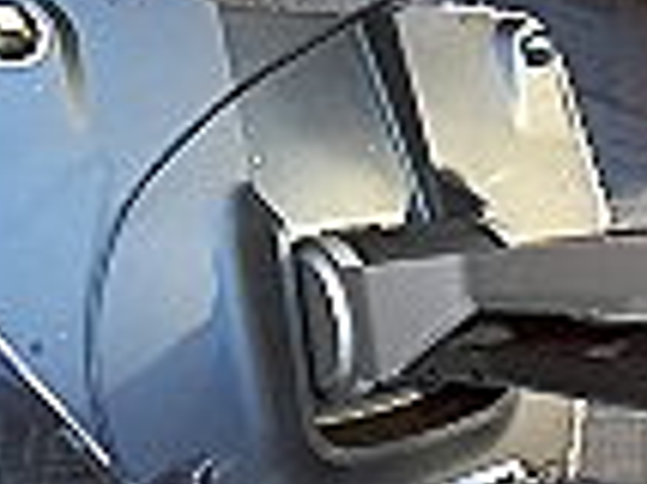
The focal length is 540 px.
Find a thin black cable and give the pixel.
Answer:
[208, 117]

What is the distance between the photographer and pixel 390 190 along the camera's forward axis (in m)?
0.55

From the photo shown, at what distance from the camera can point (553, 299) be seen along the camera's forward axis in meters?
0.25

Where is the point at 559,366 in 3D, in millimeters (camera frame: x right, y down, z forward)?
(113, 60, 269)

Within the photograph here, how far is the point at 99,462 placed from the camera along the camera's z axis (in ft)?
1.15

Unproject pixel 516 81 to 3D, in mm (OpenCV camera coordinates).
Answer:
(214, -178, 628)

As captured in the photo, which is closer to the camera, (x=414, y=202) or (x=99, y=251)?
(x=99, y=251)

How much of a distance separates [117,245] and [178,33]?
0.19 m

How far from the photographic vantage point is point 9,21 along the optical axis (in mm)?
372

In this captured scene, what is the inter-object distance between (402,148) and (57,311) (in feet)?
1.20

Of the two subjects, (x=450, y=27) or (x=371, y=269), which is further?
(x=450, y=27)

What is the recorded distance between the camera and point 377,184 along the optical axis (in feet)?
1.79

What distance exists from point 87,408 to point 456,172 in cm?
40.1

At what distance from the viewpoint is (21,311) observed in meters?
0.35

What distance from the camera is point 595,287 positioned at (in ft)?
0.77

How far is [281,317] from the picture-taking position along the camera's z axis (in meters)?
0.40

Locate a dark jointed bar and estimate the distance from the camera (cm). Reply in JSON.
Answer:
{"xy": [565, 281], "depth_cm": 24.8}

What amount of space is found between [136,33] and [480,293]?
0.34 metres
